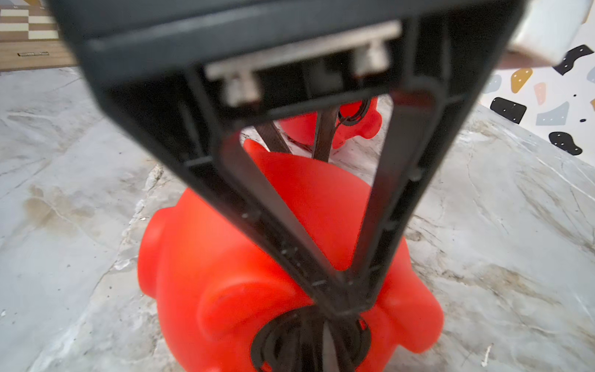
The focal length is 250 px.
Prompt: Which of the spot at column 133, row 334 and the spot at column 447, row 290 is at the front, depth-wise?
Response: That's the spot at column 133, row 334.

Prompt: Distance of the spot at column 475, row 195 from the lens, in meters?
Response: About 0.264m from the camera.

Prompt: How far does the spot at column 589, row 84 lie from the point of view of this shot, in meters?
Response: It's about 0.350m away.

